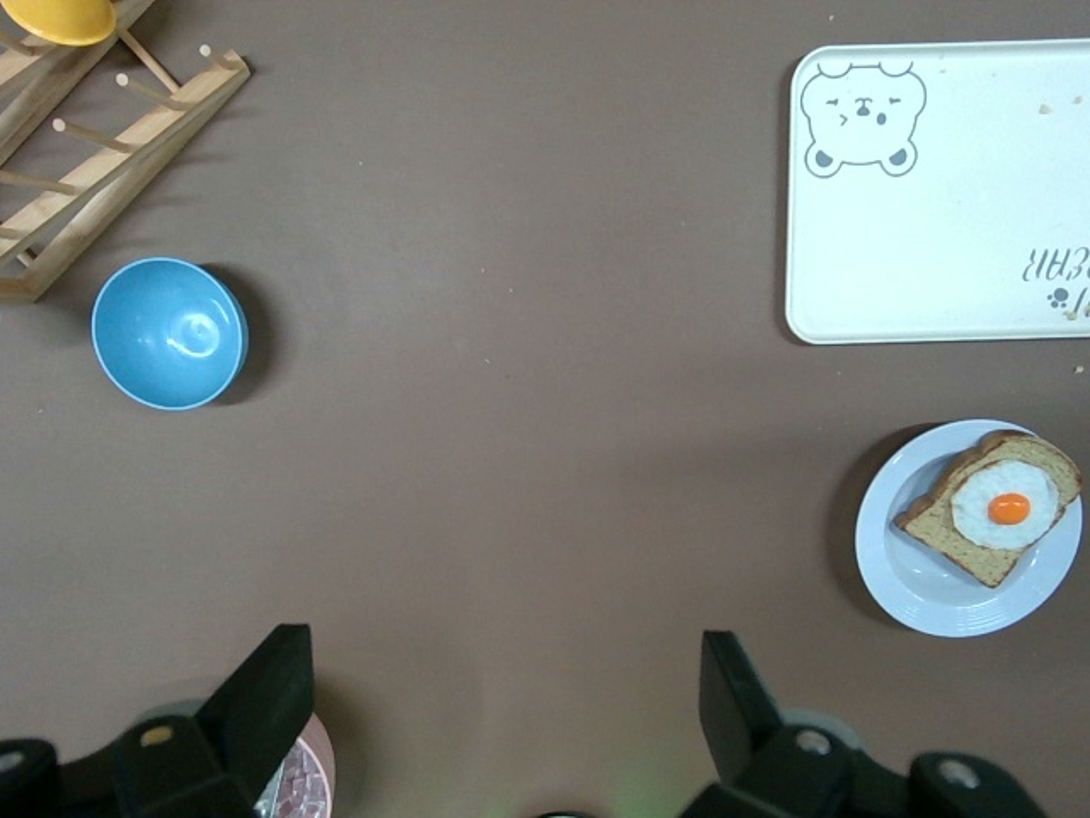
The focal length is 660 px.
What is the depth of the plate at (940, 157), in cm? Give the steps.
Real span ~ 26.9 cm
Opposite edges: (937, 43), (937, 339)
Span in pixels = 339 - 43 = 296 px
Depth = focal length * real span / span in pixels = 660 * 26.9 / 296 = 60.0 cm
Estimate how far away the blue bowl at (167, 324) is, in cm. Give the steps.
Real span ~ 13.5 cm
Opposite edges: (111, 276), (224, 390)
Span in pixels = sqrt((224 - 111)**2 + (390 - 276)**2) = 161 px
Depth = focal length * real span / span in pixels = 660 * 13.5 / 161 = 55.3 cm
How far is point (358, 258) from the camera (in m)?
0.623
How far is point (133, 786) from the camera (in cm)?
9.2
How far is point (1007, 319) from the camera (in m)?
0.633
